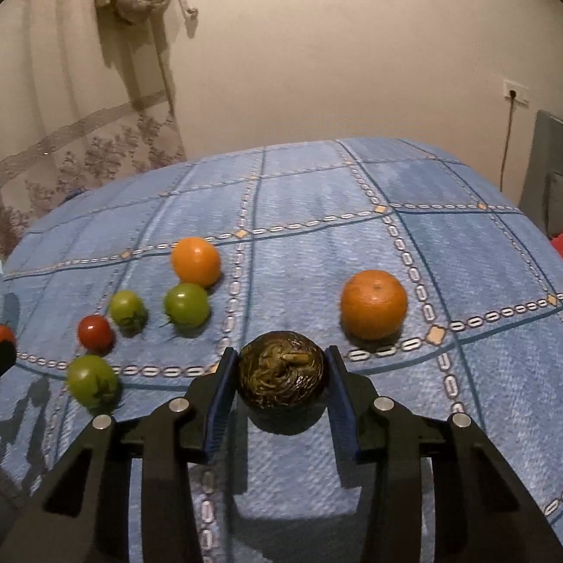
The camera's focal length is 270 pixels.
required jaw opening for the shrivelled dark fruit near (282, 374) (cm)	3.6
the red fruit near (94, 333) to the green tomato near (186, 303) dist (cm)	7.6
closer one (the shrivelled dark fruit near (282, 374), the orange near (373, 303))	shrivelled dark fruit
